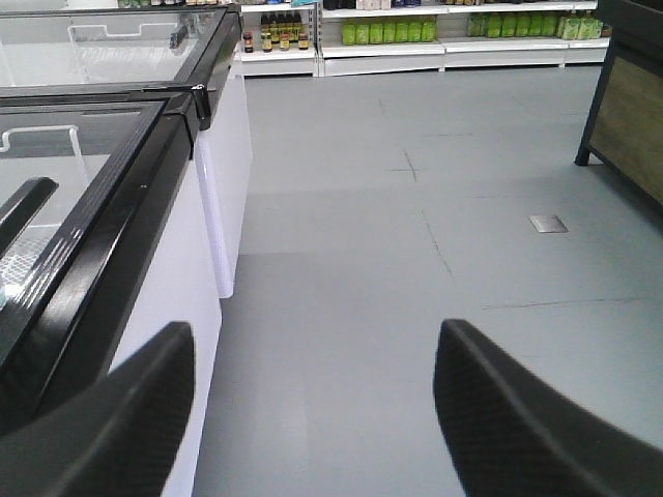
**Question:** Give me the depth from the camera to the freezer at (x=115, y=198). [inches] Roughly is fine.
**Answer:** 23 inches

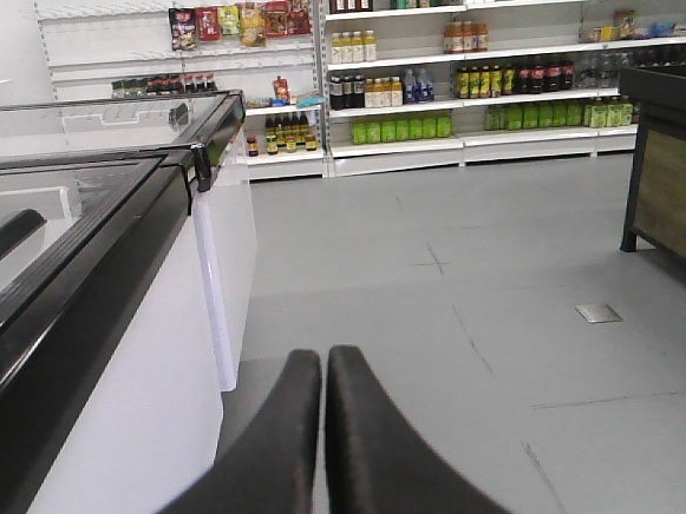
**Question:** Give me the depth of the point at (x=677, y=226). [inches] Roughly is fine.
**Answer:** 85 inches

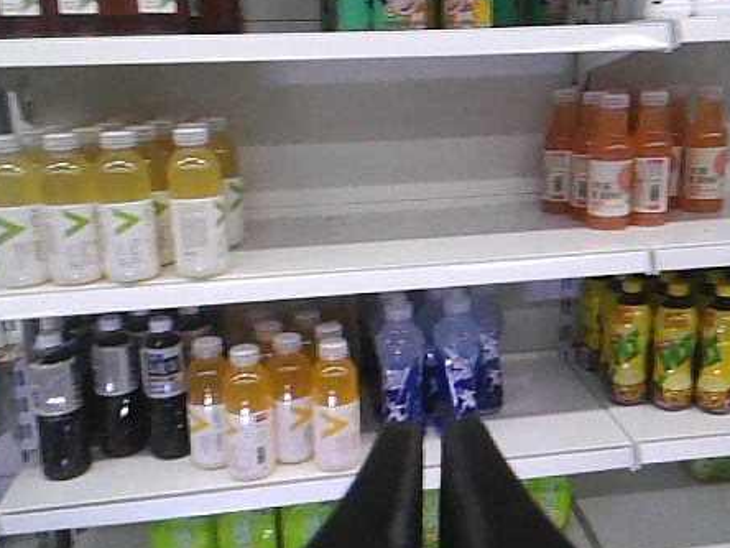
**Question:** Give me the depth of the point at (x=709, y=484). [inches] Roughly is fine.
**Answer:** 51 inches

